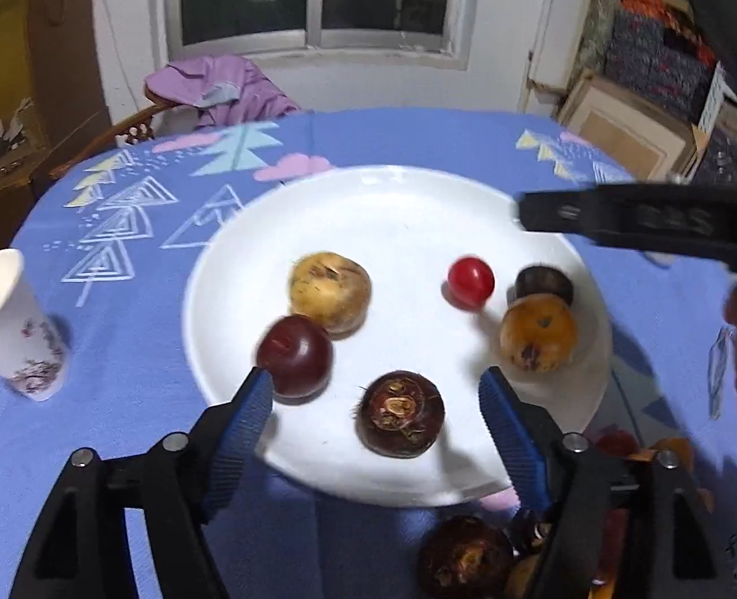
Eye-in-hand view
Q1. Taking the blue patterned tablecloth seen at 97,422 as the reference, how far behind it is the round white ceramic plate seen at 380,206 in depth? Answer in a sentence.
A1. The round white ceramic plate seen at 380,206 sits deeper in the scene than the blue patterned tablecloth seen at 97,422, by 12.3 centimetres.

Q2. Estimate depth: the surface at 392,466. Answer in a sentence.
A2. Measured from the camera, the surface at 392,466 is 14.3 centimetres away.

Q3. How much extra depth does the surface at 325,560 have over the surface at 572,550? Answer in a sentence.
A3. Relative to the surface at 572,550, the surface at 325,560 is further back by 8.1 centimetres.

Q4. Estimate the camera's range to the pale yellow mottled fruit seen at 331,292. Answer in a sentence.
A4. The z-distance from the camera to the pale yellow mottled fruit seen at 331,292 is 17.3 centimetres.

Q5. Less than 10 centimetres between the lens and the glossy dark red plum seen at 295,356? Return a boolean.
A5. False

